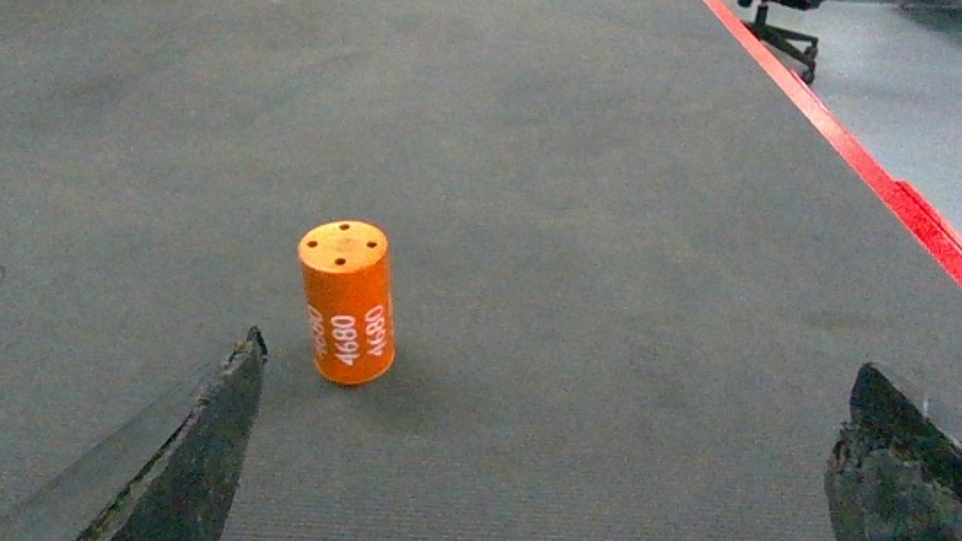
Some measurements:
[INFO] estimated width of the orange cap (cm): 4.4
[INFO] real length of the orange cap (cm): 9.1
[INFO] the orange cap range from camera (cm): 36.3
